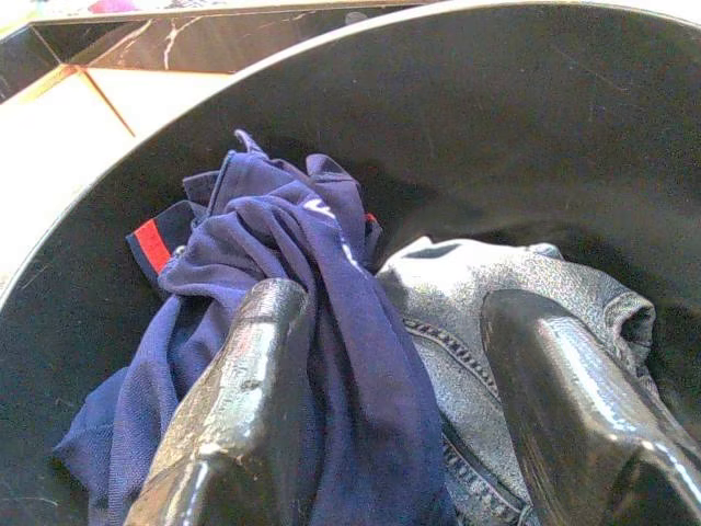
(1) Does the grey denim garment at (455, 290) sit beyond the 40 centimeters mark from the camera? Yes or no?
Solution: No.
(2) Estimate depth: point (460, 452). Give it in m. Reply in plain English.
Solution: The estimated depth of point (460, 452) from the camera is 0.225 meters.
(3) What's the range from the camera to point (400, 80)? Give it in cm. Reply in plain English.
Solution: Seen from the camera, point (400, 80) lies at a depth of 23.1 centimeters.
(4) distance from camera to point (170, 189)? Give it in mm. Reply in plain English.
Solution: Point (170, 189) lies at roughly 236 millimeters from the camera.
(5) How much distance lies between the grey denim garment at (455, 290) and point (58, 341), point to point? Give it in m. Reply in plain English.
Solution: Point (58, 341) lies at a distance from the grey denim garment at (455, 290) of about 0.199 meters.
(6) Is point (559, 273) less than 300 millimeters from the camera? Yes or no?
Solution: Yes.
